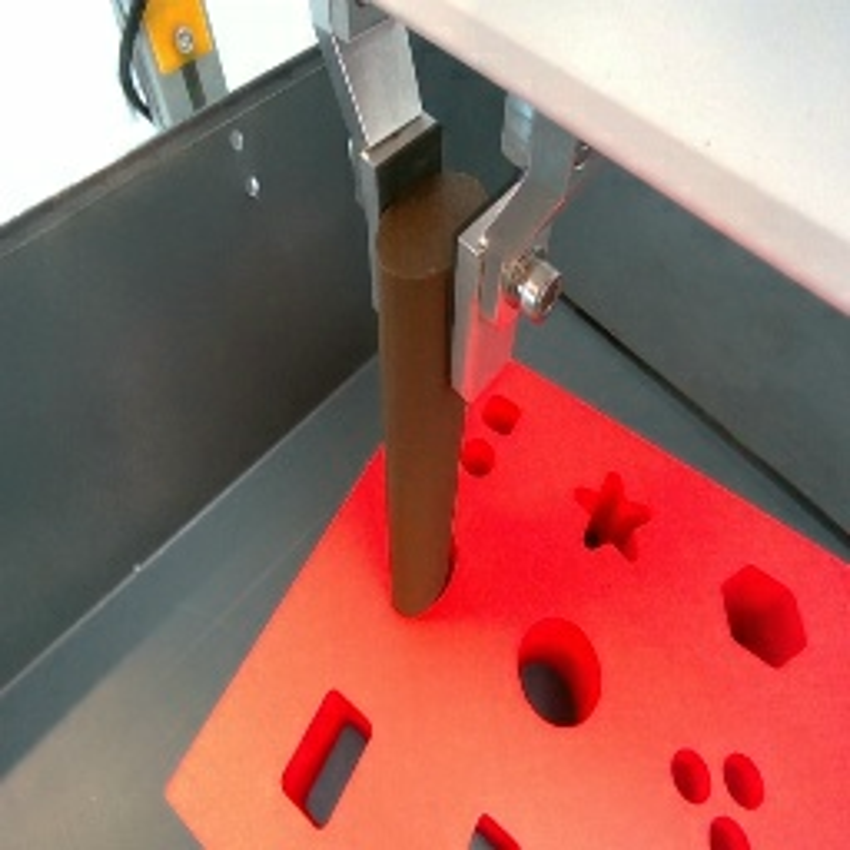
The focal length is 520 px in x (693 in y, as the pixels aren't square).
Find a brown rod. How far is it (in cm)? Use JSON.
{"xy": [423, 416], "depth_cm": 14.5}
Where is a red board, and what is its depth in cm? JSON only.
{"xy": [695, 645], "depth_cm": 22.5}
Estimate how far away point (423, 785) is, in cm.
20.4
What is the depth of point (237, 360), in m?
0.30
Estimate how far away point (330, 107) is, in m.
0.29
